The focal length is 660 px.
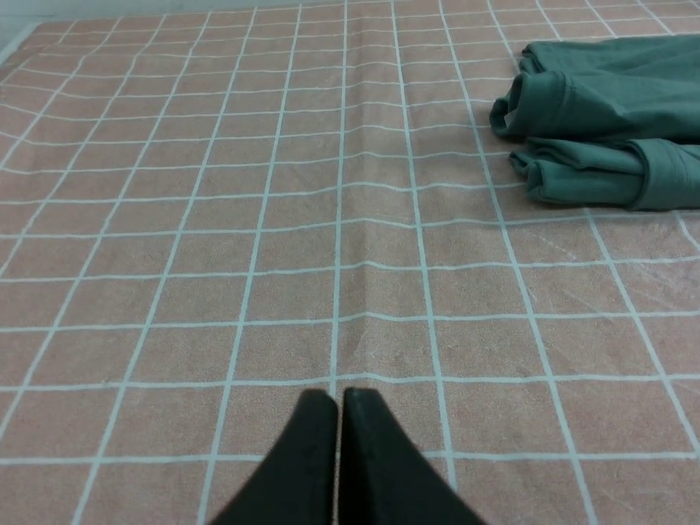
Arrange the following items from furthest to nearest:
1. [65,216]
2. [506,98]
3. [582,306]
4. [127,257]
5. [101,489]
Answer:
1. [506,98]
2. [65,216]
3. [127,257]
4. [582,306]
5. [101,489]

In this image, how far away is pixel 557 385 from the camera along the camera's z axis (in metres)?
0.284

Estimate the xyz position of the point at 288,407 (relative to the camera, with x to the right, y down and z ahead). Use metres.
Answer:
(-0.026, 0.062, 0.279)

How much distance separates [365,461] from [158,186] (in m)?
0.368

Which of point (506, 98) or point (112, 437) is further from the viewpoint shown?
point (506, 98)

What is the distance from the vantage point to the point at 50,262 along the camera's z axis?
0.367m

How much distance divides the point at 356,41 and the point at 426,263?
324 millimetres

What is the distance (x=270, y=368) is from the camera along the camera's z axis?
29.7 centimetres

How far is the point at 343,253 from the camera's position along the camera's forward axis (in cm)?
36.1

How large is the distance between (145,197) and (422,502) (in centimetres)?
37.1

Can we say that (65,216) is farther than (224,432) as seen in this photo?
Yes

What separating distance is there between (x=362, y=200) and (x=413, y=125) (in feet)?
0.336

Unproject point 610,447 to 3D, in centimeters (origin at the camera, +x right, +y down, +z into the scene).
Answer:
(10.0, 7.1, 25.8)

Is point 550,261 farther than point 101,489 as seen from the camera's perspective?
Yes

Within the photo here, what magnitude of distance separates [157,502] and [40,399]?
3.24 inches

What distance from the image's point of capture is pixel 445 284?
1.109 ft

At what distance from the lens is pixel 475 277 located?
341mm

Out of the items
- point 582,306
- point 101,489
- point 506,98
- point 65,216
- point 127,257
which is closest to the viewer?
point 101,489

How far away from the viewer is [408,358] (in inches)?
11.76

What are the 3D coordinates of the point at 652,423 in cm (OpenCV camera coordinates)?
(12.0, 6.4, 26.7)

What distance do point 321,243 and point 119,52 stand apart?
1.200 ft

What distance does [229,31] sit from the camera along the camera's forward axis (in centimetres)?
64.1

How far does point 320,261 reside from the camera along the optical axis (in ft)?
1.168
